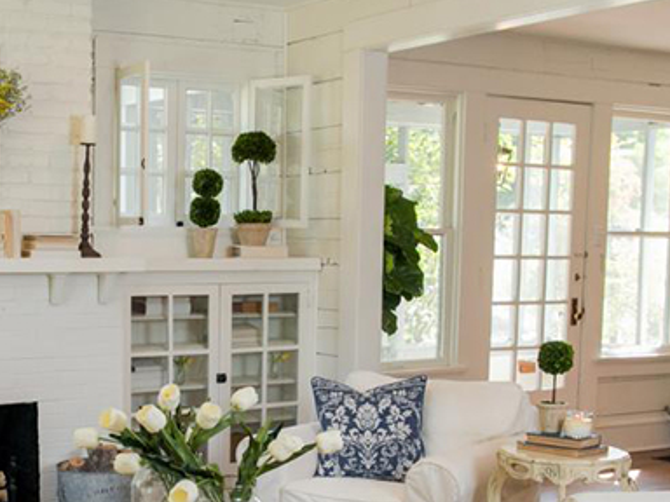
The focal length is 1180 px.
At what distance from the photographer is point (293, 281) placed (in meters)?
6.27

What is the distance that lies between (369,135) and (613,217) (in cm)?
271

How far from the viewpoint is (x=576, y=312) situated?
795 cm

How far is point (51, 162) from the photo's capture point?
222 inches

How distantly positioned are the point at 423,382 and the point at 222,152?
2.14 meters

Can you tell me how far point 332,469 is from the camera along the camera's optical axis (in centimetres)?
473

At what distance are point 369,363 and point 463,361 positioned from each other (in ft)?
4.21

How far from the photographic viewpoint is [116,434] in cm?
310

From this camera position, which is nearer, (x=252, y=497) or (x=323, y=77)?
(x=252, y=497)

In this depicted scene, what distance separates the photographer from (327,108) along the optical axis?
20.8 ft

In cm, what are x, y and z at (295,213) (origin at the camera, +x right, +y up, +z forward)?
(-22, 20, 654)

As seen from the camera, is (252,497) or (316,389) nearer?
(252,497)

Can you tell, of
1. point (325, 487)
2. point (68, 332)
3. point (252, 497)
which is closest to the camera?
point (252, 497)

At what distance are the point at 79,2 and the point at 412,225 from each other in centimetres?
224

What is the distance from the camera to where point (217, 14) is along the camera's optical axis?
6.43 metres

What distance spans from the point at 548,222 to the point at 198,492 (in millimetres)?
5130

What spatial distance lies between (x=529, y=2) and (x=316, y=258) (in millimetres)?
1791

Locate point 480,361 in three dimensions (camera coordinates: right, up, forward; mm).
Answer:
(893, -695, 7463)

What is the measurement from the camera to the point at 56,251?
17.9ft

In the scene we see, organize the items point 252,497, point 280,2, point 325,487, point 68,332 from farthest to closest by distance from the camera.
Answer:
point 280,2, point 68,332, point 325,487, point 252,497

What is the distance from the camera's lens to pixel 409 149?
7236 mm

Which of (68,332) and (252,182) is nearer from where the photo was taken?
(68,332)

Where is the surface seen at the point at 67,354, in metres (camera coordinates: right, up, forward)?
(-1.27, -0.49, 5.49)
